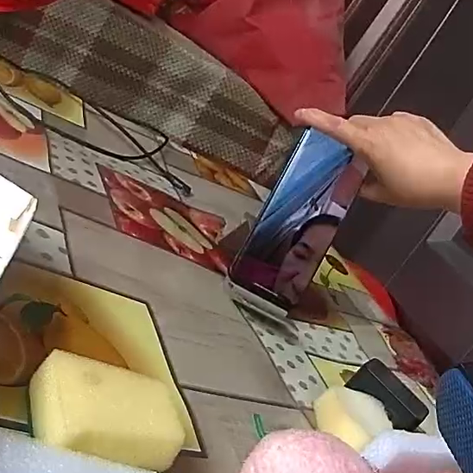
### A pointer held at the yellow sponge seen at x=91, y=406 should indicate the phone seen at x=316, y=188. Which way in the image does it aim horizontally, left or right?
right

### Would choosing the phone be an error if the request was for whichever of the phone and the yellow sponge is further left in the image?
yes

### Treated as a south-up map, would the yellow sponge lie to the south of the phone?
no

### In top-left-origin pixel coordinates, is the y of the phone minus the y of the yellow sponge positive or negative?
negative

